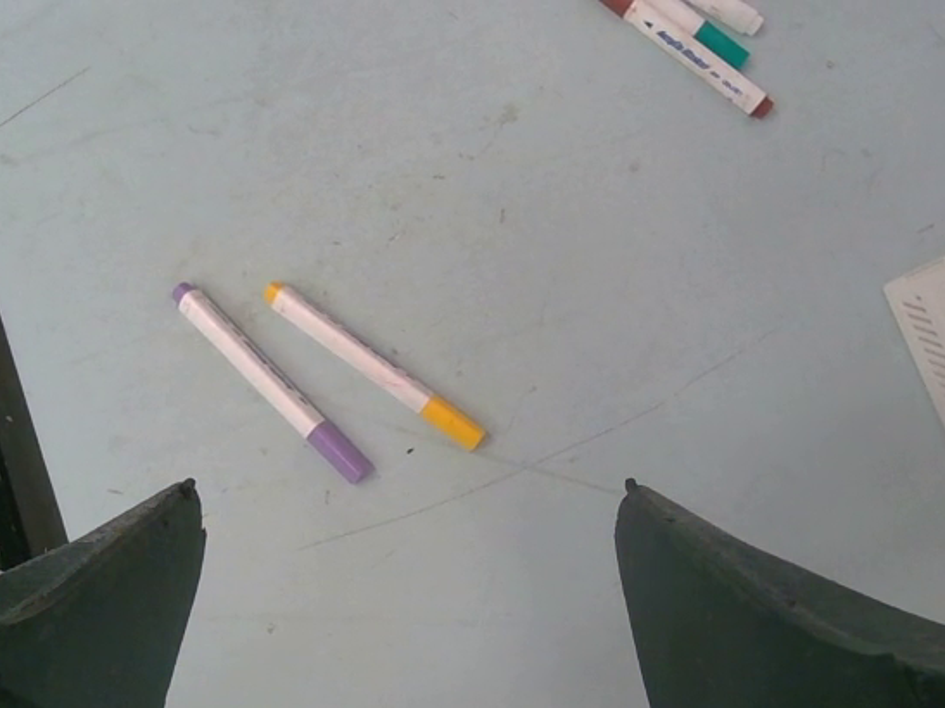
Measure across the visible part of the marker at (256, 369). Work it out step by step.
Actual size: about 12.2 cm
Opposite edges: (176, 287), (363, 477)
Size in the image = sqrt((363 - 176)^2 + (477 - 287)^2) = 267 px
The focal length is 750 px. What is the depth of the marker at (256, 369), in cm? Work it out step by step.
Distance = focal length * actual size / size in the image = 750 * 12.2 / 267 = 34.3 cm
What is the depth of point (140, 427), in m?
0.341
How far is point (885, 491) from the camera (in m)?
0.373
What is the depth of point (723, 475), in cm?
36.5
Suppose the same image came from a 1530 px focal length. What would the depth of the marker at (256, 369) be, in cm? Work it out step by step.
Distance = focal length * actual size / size in the image = 1530 * 12.2 / 267 = 69.9 cm
